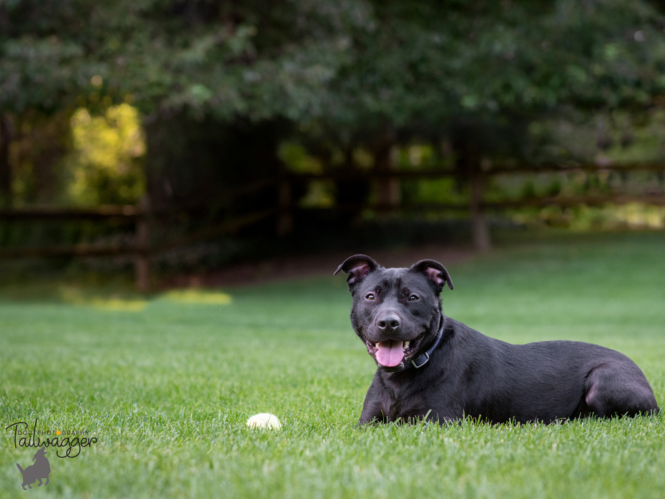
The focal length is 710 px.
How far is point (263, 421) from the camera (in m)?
4.090
